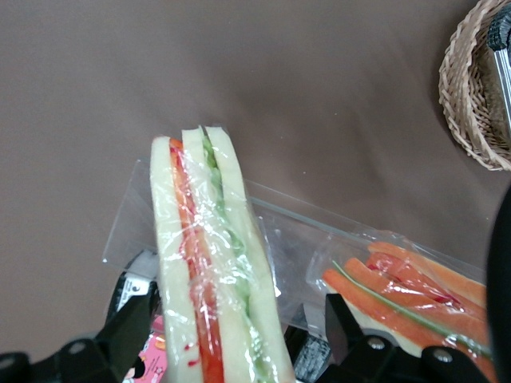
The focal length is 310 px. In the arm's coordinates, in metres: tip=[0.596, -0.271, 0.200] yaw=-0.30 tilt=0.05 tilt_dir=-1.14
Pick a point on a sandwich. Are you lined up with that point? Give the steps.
Sandwich: pixel (211, 263)
Where the gripper would land: (239, 297)
Error right in the picture ≈ -0.011 m
Error up in the picture ≈ 0.024 m
Picture right, in the arm's axes = (cos(yaw), sin(yaw)) = (cos(-0.30), sin(-0.30)) = (0.955, -0.296)
Picture up, in the arm's axes = (-sin(yaw), cos(yaw)) = (0.296, 0.955)
Move = error right × picture right + error up × picture up = -0.011 × (0.955, -0.296) + 0.024 × (0.296, 0.955) = (-0.003, 0.026) m
Target = tip + move = (0.596, -0.271) + (-0.003, 0.026) = (0.593, -0.245) m
Length of the move = √((-0.003)² + 0.026²) = 0.026 m
Lined up (within 0.02 m)? 0.026 ≥ 0.02, so no
